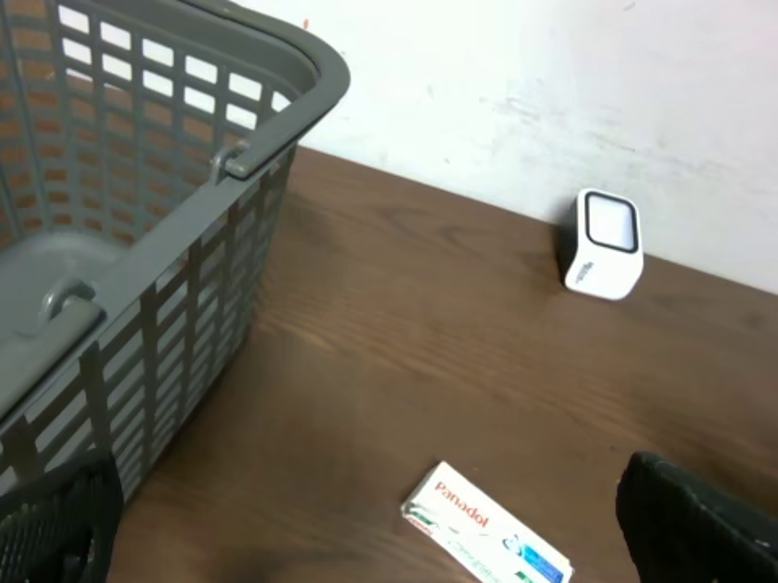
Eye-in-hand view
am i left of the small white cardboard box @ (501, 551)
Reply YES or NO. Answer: YES
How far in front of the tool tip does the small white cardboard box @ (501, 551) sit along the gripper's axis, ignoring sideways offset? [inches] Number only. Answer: 7.7
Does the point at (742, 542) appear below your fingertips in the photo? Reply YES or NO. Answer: YES
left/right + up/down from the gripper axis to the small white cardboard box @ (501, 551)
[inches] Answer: 4.0 right, then 10.8 down
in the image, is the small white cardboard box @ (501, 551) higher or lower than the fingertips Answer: lower
